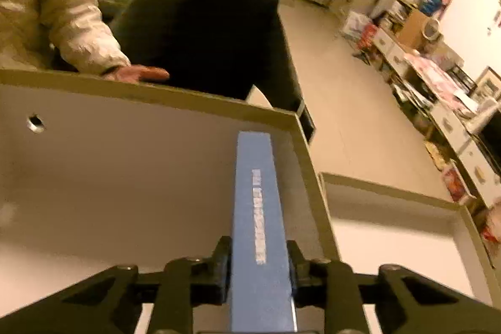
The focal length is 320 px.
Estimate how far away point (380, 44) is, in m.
2.866
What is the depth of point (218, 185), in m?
0.256
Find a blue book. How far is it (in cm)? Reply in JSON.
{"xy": [260, 295], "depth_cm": 8.7}
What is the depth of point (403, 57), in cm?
249.0
